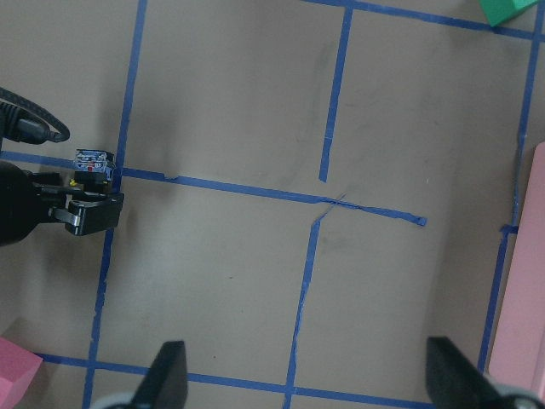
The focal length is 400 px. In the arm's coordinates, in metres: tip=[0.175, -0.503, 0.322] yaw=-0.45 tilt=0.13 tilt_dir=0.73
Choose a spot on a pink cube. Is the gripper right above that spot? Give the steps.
Pink cube: pixel (20, 365)
Spot straight below the gripper: (274, 258)
Gap right in the image: about -0.291 m
Gap up in the image: about -0.110 m
Image right, in the arm's axes = (cos(yaw), sin(yaw)) = (cos(-0.45), sin(-0.45)) = (0.900, -0.435)
Image up, in the arm's axes = (-sin(yaw), cos(yaw)) = (0.435, 0.900)
Move = gap right * image right + gap up * image up = -0.291 * (0.900, -0.435) + (-0.110) * (0.435, 0.900) = (-0.310, 0.028) m
Target = tip + move = (0.175, -0.503) + (-0.310, 0.028) = (-0.135, -0.475) m
Length of the move = sqrt((-0.310)^2 + 0.028^2) = 0.311 m
Lined up (within 0.02 m)? 0.311 >= 0.02, so no
